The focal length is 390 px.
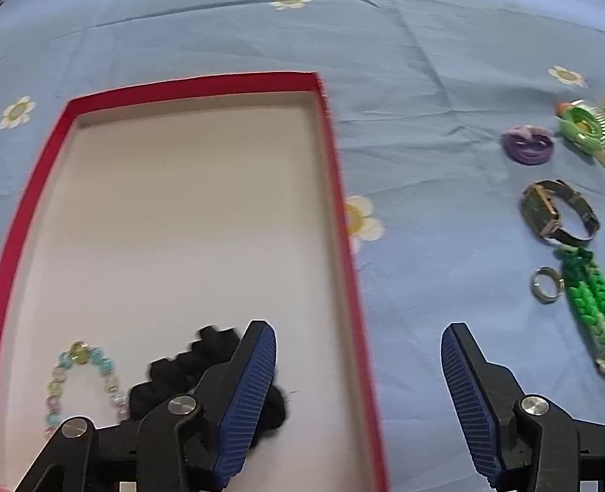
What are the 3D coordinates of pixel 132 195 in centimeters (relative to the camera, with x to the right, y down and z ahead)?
(-11.6, -3.3, 24.4)

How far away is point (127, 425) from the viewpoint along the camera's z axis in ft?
0.26

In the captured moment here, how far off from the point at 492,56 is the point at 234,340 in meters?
0.37

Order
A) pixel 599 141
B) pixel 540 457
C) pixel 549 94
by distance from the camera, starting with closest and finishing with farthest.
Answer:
1. pixel 540 457
2. pixel 599 141
3. pixel 549 94

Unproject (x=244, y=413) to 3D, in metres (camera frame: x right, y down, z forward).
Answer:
(-0.015, 0.042, 0.090)

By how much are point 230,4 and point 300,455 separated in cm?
43.6

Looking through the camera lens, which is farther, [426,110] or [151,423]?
[426,110]

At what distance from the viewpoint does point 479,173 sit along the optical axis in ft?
0.84

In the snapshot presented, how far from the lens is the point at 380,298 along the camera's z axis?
0.21 meters

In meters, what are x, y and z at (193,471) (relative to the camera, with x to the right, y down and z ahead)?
(-0.024, 0.046, 0.068)

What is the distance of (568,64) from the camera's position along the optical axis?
13.74 inches

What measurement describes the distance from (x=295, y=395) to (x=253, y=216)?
11.0 cm

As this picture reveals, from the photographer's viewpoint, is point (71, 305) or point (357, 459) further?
point (71, 305)

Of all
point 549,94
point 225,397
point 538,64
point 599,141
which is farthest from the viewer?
point 538,64

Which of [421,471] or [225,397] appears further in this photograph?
[421,471]

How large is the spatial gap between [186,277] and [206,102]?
148 mm

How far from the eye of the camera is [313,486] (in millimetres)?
157

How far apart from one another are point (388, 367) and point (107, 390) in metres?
0.15

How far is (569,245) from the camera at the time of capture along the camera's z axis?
0.22 m

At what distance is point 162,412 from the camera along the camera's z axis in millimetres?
79

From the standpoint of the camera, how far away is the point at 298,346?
0.19 m

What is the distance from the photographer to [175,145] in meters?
0.27

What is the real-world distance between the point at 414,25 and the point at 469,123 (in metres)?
0.16
